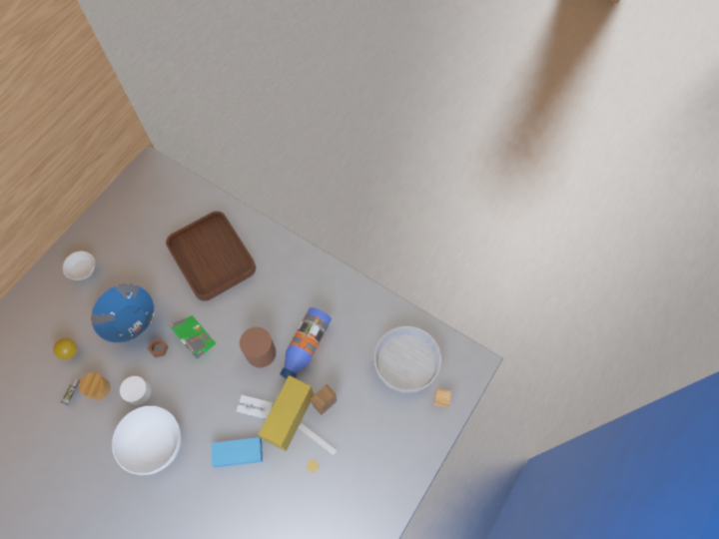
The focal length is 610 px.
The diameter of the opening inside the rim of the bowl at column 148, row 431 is 11 centimetres.
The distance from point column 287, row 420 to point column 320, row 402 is 7 centimetres.
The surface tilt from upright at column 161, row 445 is 90 degrees.
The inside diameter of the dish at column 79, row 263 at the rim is 6 centimetres.
